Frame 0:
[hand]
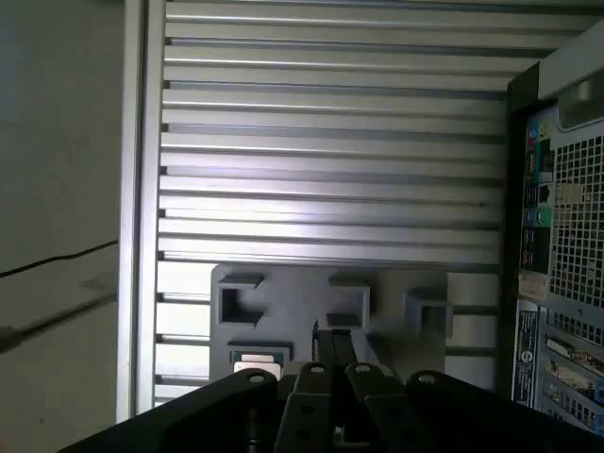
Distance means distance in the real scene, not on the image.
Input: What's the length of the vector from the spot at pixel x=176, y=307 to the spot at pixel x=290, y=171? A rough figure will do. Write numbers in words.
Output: seventeen centimetres
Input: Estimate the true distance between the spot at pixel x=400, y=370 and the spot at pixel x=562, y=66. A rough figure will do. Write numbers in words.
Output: twenty-seven centimetres
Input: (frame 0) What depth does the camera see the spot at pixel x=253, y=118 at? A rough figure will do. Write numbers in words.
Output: thirty-four centimetres
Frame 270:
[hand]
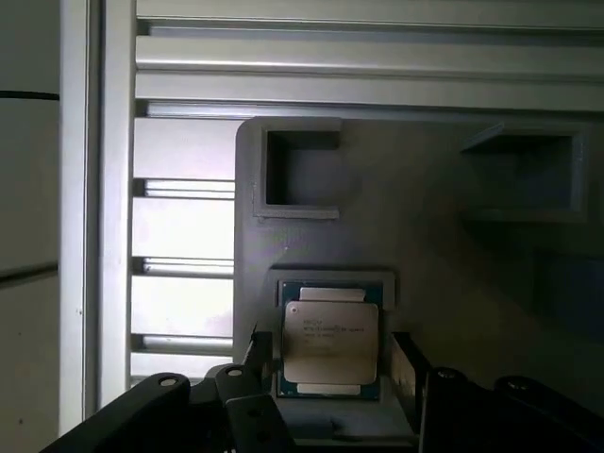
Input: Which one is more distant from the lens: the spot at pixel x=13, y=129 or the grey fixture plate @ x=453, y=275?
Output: the spot at pixel x=13, y=129
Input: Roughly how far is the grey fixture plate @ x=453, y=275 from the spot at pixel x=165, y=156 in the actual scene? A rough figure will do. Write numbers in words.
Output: fifteen centimetres
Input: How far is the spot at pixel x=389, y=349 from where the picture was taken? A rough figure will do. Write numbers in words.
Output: seventeen centimetres
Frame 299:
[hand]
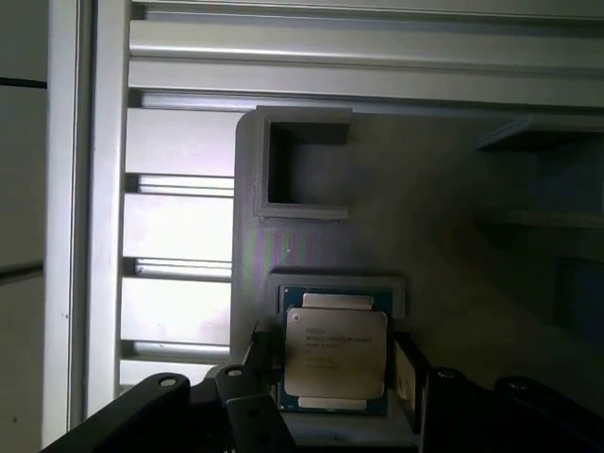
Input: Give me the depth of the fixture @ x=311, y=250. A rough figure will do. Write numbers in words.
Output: seventeen centimetres
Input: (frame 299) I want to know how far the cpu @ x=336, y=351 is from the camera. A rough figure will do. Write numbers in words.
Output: fifteen centimetres
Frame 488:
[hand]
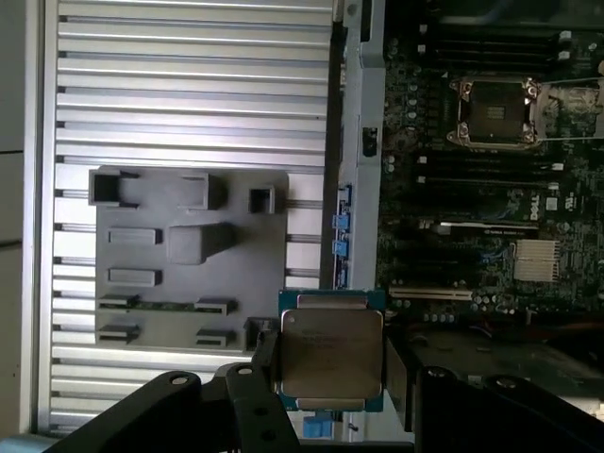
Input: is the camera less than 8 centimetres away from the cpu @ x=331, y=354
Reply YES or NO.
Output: NO
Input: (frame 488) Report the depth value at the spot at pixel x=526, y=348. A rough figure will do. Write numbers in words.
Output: thirty-six centimetres
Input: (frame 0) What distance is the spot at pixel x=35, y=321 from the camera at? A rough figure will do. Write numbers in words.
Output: one hundred nineteen centimetres
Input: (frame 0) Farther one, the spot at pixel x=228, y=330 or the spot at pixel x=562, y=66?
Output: the spot at pixel x=228, y=330
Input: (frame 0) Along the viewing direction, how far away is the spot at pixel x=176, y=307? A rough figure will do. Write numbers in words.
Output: thirty-five centimetres
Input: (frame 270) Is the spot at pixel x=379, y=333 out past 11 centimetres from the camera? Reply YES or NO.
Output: YES
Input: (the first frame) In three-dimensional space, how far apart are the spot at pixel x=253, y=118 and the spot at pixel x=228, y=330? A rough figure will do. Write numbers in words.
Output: twenty centimetres
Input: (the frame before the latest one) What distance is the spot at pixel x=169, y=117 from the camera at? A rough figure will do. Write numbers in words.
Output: seventeen centimetres
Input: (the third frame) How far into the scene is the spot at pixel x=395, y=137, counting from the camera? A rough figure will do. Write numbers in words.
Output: sixteen centimetres
